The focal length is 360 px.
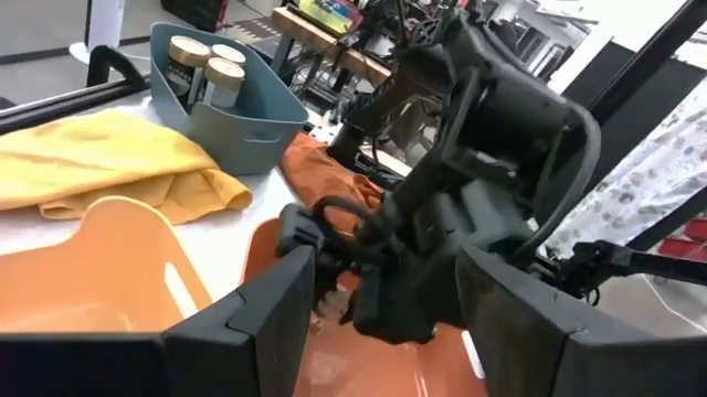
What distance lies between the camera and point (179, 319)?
0.289 meters

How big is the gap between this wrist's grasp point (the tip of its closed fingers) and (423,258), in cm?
10.7

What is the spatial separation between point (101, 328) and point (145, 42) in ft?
10.447

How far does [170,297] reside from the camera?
0.973 ft

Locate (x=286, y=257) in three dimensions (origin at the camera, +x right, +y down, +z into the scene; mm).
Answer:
(-18, 15, 94)

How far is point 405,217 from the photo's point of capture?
10.61 inches

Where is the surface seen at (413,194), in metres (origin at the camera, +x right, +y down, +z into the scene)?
(0.042, -0.005, 0.258)

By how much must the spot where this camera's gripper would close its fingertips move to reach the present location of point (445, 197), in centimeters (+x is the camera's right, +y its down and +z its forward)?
(4.6, -2.1, 11.3)

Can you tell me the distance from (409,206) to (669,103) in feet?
12.576

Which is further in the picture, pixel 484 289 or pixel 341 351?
pixel 341 351

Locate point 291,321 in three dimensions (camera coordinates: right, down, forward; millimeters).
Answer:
(-14, 26, 77)

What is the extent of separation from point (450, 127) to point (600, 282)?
801 millimetres

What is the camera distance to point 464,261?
0.101 meters

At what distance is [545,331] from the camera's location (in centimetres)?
6.4

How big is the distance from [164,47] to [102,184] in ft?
1.013

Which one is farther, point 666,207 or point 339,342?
point 666,207

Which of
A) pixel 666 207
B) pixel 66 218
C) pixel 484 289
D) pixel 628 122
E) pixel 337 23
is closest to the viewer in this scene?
pixel 484 289

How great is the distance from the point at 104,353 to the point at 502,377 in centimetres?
7.7

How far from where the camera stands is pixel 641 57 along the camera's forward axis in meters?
0.599

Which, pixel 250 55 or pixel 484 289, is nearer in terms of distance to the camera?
pixel 484 289

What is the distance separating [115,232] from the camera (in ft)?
0.995

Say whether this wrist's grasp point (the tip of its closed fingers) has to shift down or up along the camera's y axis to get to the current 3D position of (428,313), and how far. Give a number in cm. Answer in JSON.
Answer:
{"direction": "down", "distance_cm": 5.2}

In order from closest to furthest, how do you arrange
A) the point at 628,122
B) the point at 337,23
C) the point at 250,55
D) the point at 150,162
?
the point at 150,162 → the point at 250,55 → the point at 337,23 → the point at 628,122

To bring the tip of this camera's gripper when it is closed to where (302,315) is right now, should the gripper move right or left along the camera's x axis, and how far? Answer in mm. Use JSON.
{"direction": "left", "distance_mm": 23}

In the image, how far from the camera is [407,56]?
17.60 inches

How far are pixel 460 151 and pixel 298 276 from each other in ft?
0.569

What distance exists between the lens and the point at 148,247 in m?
0.304
